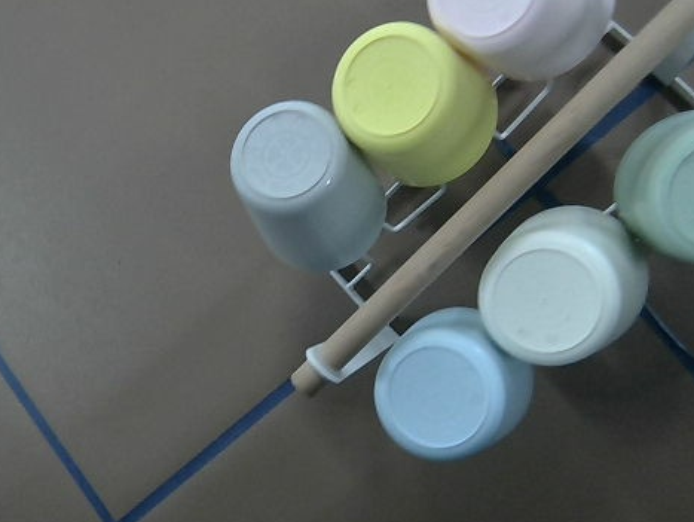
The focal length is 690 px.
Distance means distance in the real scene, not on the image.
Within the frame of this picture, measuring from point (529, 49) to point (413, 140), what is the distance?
65mm

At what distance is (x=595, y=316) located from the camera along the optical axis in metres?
0.290

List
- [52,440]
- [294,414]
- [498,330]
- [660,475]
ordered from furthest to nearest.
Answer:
[52,440] > [294,414] > [660,475] > [498,330]

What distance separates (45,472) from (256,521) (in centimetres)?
18.3

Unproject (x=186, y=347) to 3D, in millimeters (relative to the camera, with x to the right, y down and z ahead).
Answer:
(-120, 65, 510)

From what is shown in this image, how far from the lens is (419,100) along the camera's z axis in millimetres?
309

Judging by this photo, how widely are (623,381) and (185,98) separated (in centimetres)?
35.7

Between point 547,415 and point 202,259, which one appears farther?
point 202,259

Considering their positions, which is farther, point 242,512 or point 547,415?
point 242,512

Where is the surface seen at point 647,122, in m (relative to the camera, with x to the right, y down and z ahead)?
(0.183, -0.084, 0.438)

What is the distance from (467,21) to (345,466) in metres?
0.308

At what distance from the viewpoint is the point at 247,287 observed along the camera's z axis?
49.8 cm

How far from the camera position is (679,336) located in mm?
434

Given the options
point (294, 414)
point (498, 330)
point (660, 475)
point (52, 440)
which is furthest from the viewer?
point (52, 440)

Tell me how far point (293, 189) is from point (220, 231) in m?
0.194

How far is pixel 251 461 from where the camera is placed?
49.9 cm

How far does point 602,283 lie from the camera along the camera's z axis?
0.289m

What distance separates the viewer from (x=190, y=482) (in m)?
0.511

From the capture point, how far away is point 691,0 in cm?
26.9

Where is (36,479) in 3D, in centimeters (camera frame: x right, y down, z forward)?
(-25.2, 17.8, 54.3)

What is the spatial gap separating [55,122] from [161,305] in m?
0.169

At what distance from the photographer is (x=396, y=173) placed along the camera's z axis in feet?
1.152
